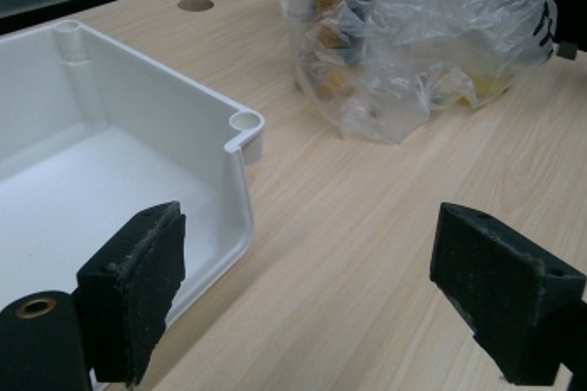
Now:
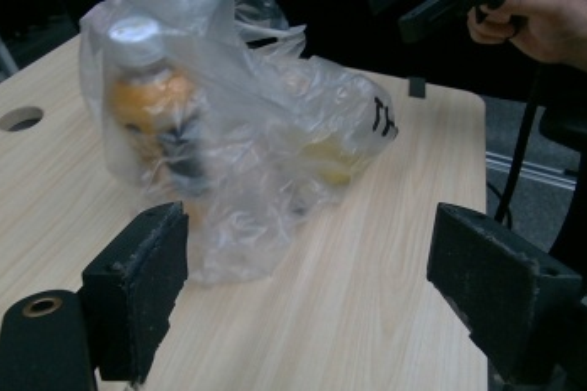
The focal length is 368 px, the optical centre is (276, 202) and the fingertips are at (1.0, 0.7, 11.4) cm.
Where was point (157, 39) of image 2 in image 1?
out of view
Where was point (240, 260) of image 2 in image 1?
[374, 124]
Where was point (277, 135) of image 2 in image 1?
[437, 21]
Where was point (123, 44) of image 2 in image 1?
out of view
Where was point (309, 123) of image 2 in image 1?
[473, 14]
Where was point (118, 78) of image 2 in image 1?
out of view
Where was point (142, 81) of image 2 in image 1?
out of view
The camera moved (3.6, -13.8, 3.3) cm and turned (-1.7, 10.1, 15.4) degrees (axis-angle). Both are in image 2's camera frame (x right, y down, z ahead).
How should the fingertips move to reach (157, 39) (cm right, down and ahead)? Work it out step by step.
Match in image 1: out of view, so can't triangulate
Depth by eye: about 21.6 cm
Right of the camera: about -7.1 cm
Down from the camera: about -9.7 cm
From the fingertips = (right, down, depth) - fingertips = (-7.1, -9.7, 21.6) - (1.0, 0.7, 11.4) = (-8.1, -10.4, 10.2) cm
Would closing now pinch that exact spot? no
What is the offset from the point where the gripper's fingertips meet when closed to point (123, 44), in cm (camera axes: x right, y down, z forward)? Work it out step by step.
Match in image 1: out of view, so can't triangulate
Depth by eye: about 21.1 cm
Right of the camera: about -8.9 cm
Down from the camera: about -9.2 cm
From the fingertips = (right, down, depth) - fingertips = (-8.9, -9.2, 21.1) - (1.0, 0.7, 11.4) = (-9.9, -9.9, 9.7) cm
Would closing now pinch that exact spot? no
